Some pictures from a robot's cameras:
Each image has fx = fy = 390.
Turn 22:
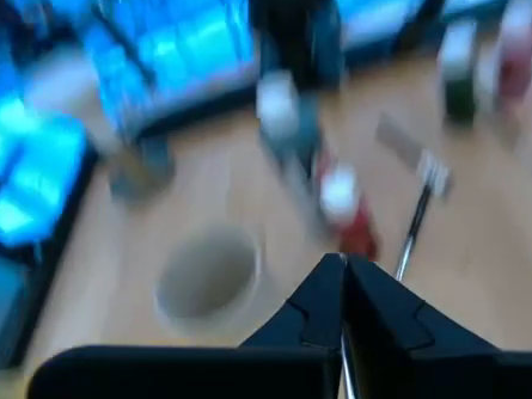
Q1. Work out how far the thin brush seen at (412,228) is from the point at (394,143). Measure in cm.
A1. About 12.0 cm.

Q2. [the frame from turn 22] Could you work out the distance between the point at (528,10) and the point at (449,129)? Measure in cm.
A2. 13.1 cm

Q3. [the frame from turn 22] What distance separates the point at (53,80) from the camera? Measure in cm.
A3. Looks like 45.9 cm.

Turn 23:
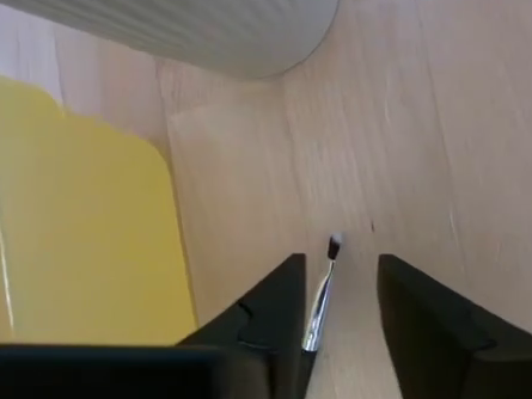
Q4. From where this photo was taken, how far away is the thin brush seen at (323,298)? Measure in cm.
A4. I'd say 12.4 cm.

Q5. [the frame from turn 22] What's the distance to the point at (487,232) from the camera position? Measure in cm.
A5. About 32.1 cm from the camera.

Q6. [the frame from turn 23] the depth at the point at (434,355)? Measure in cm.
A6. The depth is 6.7 cm.

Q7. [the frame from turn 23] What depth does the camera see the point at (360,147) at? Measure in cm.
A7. It's roughly 11.9 cm from the lens.

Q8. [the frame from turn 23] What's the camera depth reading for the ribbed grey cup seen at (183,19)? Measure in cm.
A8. Maybe 7.6 cm.

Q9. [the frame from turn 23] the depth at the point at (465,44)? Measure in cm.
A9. 10.6 cm.

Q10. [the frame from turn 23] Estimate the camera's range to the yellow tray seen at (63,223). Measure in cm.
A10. Looks like 9.3 cm.

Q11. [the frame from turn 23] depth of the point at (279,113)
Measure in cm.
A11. Roughly 13.0 cm.

